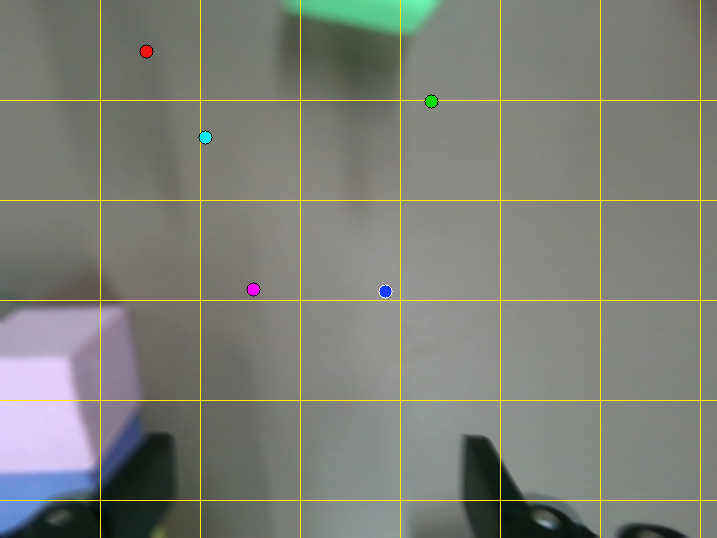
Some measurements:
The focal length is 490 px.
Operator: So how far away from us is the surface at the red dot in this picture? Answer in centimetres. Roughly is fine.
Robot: 23 cm
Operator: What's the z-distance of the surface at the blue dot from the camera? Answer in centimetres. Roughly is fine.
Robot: 28 cm
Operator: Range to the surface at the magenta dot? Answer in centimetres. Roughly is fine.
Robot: 27 cm
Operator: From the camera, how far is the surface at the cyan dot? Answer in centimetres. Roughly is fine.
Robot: 25 cm
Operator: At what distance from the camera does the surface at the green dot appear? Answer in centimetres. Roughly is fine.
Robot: 25 cm
